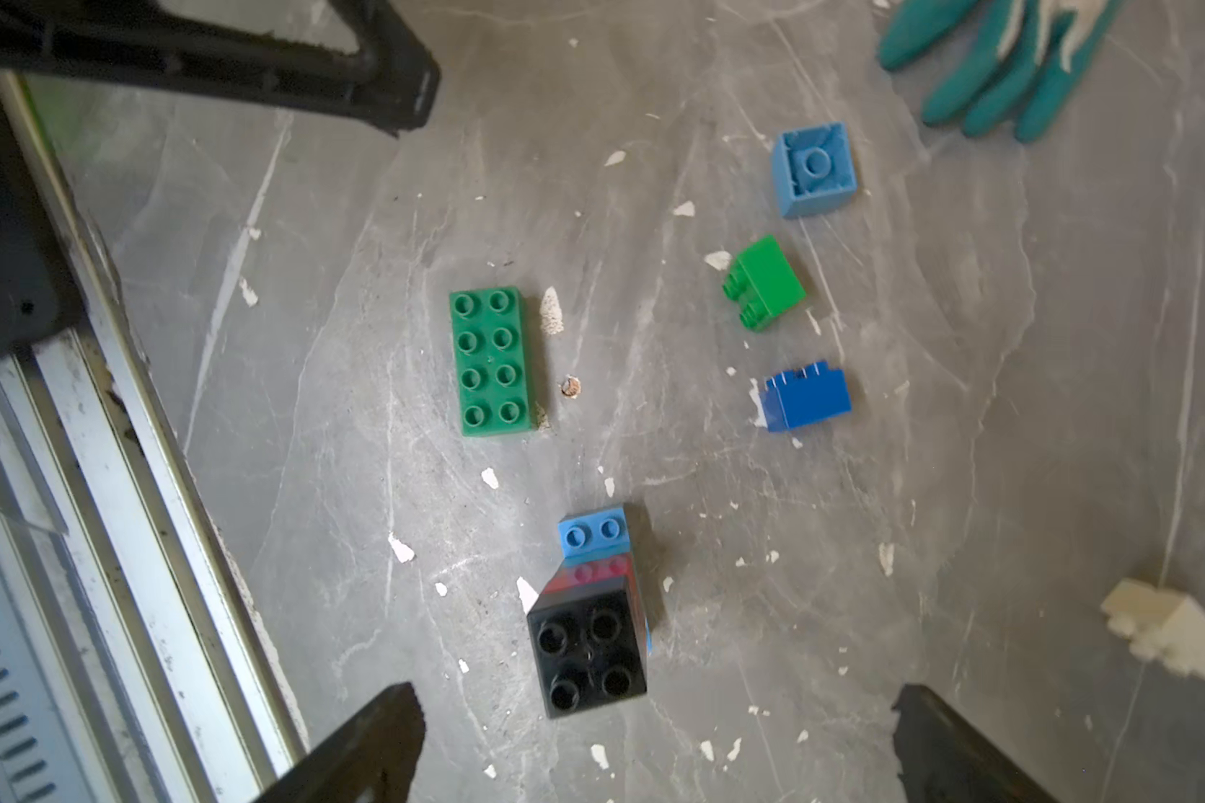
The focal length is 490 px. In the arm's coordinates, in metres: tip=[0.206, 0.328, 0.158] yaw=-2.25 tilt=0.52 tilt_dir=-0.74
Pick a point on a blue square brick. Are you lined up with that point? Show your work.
Blue square brick: pixel (596, 535)
Where the gripper would land: (642, 621)
Offset right in the picture ≈ -0.020 m
Offset up in the picture ≈ 0.013 m
Picture right, in the arm's axes = (cos(yaw), sin(yaw)) = (cos(-2.25), sin(-2.25)) = (-0.628, -0.778)
Picture up, in the arm's axes = (-sin(yaw), cos(yaw)) = (0.778, -0.628)
Move = offset right · picture right + offset up · picture up = -0.020 · (-0.628, -0.778) + 0.013 · (0.778, -0.628) = (0.023, 0.007) m
New position = tip + move = (0.206, 0.328) + (0.023, 0.007) = (0.229, 0.335) m
Distance to move = √(0.023² + 0.007²) = 0.024 m
Lined up (within 0.02 m)? 0.024 ≥ 0.02, so no
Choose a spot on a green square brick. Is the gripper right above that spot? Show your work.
Green square brick: pixel (484, 313)
Where the gripper would land: (642, 621)
Offset right in the picture ≈ -0.073 m
Offset up in the picture ≈ 0.109 m
Picture right, in the arm's axes = (cos(yaw), sin(yaw)) = (cos(-2.25), sin(-2.25)) = (-0.628, -0.778)
Picture up, in the arm's axes = (-sin(yaw), cos(yaw)) = (0.778, -0.628)
Move = offset right · picture right + offset up · picture up = -0.073 · (-0.628, -0.778) + 0.109 · (0.778, -0.628) = (0.131, -0.012) m
New position = tip + move = (0.206, 0.328) + (0.131, -0.012) = (0.337, 0.316) m
Distance to move = √(0.131² + (-0.012)²) = 0.132 m
Lined up (within 0.02 m)? 0.132 ≥ 0.02, so no
